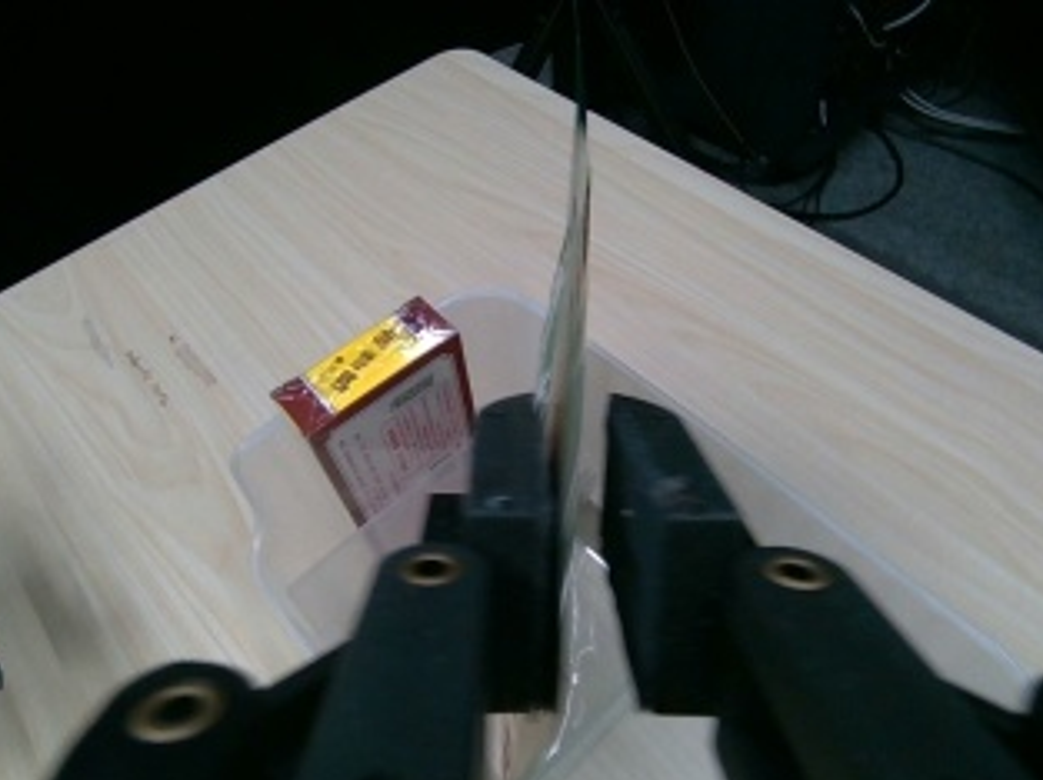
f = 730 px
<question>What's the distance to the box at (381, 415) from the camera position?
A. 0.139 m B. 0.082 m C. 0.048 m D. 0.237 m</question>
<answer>D</answer>
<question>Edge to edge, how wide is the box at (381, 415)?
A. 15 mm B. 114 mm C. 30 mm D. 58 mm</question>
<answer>D</answer>
